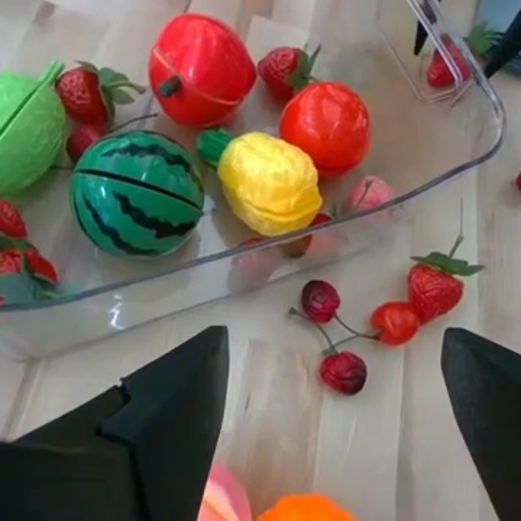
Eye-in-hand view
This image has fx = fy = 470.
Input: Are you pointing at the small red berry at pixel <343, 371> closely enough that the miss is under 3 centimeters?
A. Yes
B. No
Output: B
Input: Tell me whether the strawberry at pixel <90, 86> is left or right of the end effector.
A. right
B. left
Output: B
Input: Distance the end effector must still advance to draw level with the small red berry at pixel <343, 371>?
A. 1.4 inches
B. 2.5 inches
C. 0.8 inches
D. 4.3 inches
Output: D
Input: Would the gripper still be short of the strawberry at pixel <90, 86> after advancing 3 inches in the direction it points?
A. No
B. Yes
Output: B
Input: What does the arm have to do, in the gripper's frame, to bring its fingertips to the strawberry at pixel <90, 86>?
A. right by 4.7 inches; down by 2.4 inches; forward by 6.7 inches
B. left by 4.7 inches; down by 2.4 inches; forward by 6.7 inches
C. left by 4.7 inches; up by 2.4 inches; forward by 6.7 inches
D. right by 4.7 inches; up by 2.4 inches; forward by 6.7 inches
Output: C
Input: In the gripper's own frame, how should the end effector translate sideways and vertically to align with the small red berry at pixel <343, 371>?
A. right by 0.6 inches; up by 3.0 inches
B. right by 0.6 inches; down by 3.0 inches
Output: B
